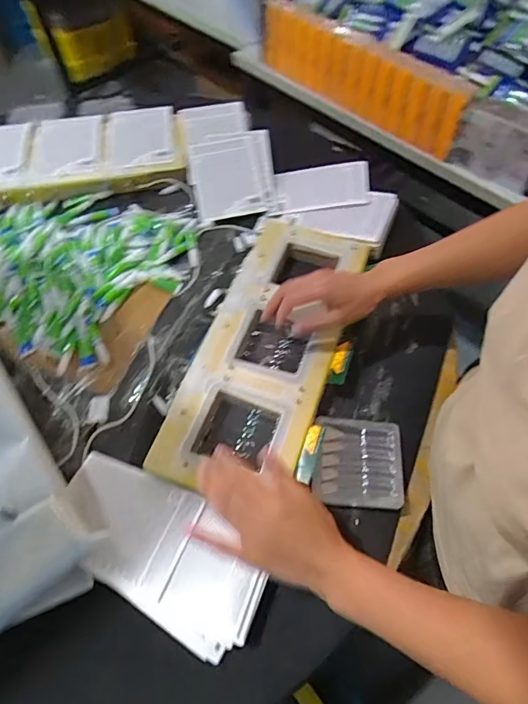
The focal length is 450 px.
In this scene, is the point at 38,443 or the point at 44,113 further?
the point at 44,113

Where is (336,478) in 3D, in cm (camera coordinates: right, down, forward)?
(8.6, 14.9, 53.1)

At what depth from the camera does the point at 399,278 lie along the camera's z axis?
532mm

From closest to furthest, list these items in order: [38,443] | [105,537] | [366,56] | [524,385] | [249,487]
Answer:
1. [524,385]
2. [249,487]
3. [105,537]
4. [38,443]
5. [366,56]

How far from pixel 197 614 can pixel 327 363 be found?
319mm

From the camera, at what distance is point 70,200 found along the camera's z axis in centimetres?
80.4

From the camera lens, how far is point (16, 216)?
0.793 m

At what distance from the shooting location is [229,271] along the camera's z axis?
2.311ft

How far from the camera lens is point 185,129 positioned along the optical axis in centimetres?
83.2

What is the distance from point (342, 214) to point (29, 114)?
0.693 metres

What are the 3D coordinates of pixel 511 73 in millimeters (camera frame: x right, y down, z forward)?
(465, -522, 846)

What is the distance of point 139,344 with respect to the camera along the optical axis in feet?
2.128

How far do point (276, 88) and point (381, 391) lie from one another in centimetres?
83.8

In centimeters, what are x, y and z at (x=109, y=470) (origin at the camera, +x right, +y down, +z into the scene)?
(-18.6, 14.3, 54.3)

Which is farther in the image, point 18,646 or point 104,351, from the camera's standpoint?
point 104,351

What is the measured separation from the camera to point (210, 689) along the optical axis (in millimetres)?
442

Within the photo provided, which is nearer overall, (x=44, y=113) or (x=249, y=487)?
(x=249, y=487)

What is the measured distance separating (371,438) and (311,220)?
14.76 inches

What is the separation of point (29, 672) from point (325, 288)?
0.500m

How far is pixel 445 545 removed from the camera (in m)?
0.482

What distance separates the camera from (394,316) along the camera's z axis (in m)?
0.657

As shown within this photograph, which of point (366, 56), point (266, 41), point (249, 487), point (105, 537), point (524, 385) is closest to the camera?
point (524, 385)

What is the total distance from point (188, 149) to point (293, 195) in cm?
20.9
